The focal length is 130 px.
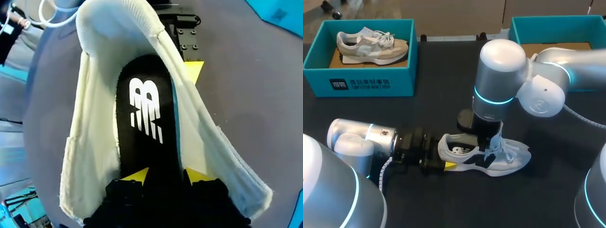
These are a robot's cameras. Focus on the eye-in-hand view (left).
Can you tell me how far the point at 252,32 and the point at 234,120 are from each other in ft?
0.611

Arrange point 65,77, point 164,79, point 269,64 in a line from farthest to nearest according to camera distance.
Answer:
point 65,77 → point 269,64 → point 164,79

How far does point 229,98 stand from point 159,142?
10.6 centimetres

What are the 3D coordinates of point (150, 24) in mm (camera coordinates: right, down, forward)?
(-2, -48, 56)

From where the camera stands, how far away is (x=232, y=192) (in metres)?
0.062

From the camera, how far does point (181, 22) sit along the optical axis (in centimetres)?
10.7

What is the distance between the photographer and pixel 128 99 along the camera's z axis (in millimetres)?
117

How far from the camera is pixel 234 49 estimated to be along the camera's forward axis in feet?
0.476

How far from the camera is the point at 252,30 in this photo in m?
0.143

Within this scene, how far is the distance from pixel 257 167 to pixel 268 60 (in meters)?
0.182

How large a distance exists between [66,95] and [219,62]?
24.4 cm

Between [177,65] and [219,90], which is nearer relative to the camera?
[177,65]

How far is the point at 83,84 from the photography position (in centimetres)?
7.6

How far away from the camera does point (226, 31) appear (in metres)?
0.151

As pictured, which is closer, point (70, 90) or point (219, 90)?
point (219, 90)

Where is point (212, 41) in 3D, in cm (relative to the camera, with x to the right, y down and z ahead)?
(8.8, -11.2, 15.2)

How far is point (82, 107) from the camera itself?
2.97 inches

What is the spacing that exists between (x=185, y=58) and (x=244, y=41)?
0.143 metres

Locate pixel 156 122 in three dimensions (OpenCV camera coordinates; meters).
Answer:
(0.005, 0.007, 0.110)

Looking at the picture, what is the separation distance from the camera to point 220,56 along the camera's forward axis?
5.79 inches

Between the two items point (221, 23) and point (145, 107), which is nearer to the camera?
point (145, 107)

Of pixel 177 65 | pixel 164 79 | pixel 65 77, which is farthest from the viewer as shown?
pixel 65 77
